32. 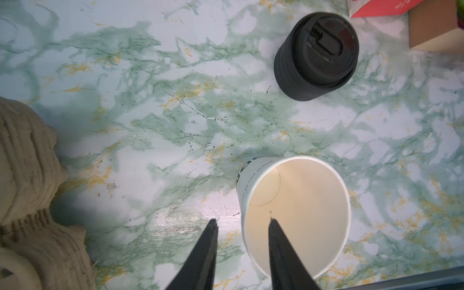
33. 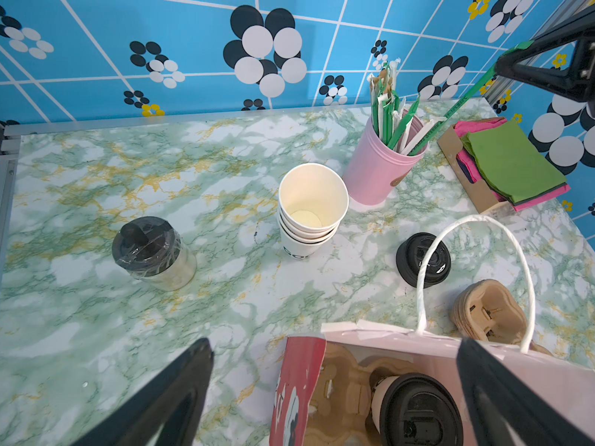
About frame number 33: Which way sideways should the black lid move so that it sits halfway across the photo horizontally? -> left
